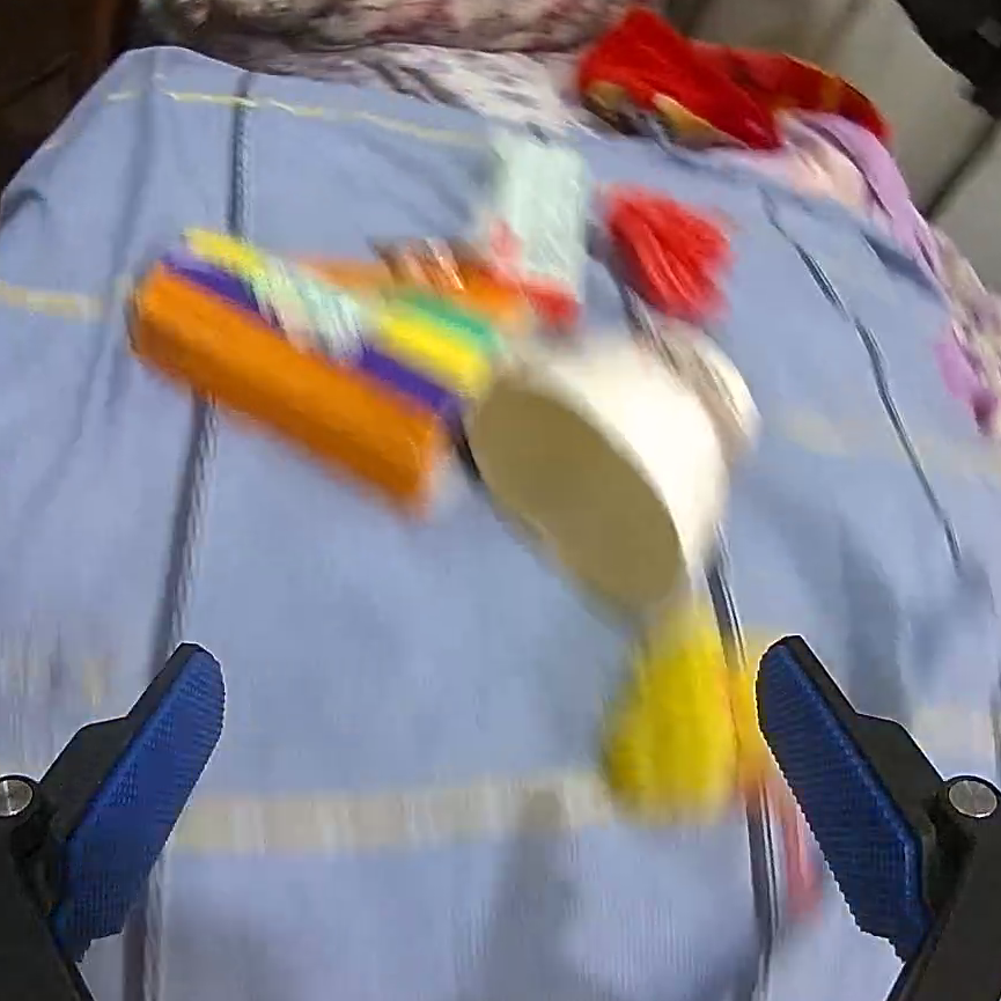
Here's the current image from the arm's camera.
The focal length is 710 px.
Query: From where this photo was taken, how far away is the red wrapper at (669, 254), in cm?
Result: 28 centimeters
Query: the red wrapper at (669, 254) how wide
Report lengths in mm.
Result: 53 millimeters
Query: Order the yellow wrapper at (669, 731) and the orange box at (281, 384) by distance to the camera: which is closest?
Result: the yellow wrapper
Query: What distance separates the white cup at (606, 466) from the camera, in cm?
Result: 18 centimeters
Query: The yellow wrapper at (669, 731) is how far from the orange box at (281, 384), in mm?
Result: 133 millimeters
